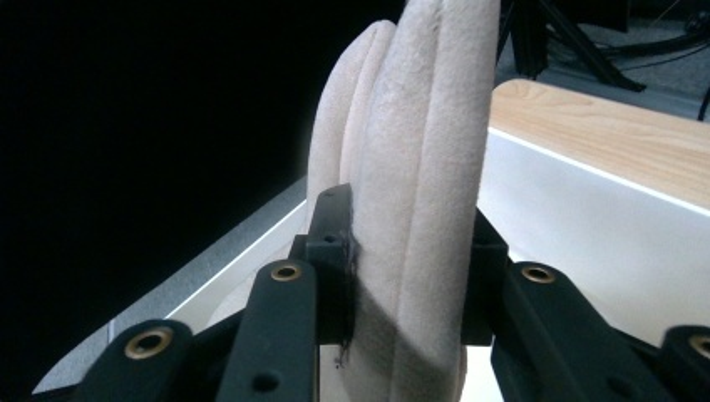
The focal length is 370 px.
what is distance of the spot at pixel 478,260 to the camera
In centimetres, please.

Looks like 7.8 cm.

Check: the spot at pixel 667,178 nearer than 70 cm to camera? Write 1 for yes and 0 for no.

1

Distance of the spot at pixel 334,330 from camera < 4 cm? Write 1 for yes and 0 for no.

0

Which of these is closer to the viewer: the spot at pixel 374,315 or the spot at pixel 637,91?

The spot at pixel 374,315 is nearer.

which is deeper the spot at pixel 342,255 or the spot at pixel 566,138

It's the spot at pixel 566,138.

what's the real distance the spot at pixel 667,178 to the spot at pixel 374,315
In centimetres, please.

Just about 35.5 cm.

